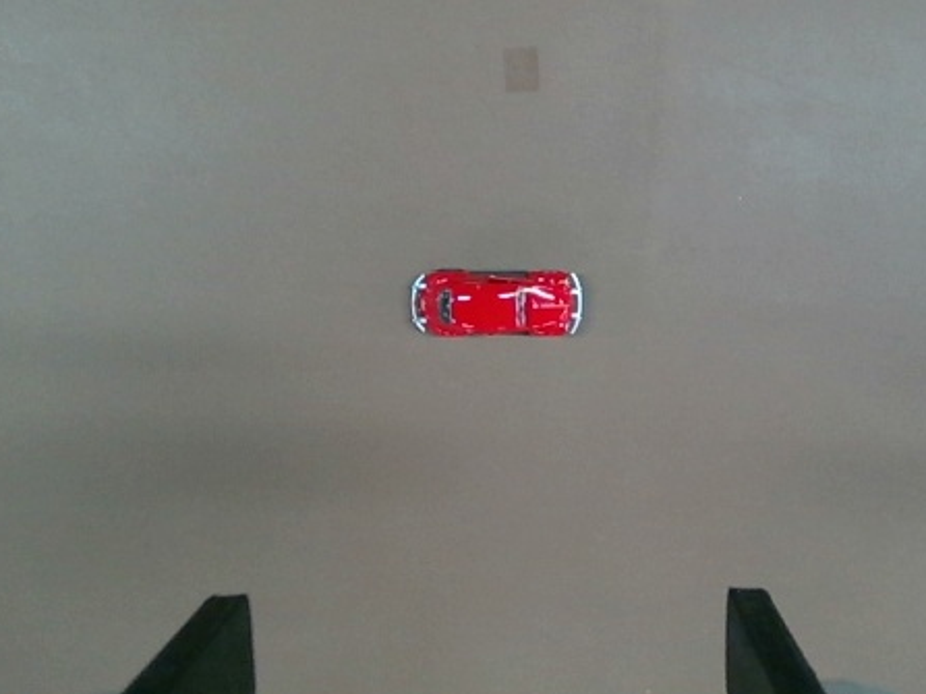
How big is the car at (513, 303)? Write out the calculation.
Real size ≈ 11.8 cm
Endpoints: (411, 303), (581, 303)
Size in the image = 581 - 411 = 170 px
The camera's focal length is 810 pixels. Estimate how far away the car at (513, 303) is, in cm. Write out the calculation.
Distance from the camera = focal length * real size / size in the image = 810 * 11.8 / 170 = 56.2 cm
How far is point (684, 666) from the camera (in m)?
0.620
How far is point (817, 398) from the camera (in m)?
0.600
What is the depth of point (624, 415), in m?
0.593
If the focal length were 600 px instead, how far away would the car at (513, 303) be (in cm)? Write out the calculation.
Distance from the camera = focal length * real size / size in the image = 600 * 11.8 / 170 = 41.6 cm
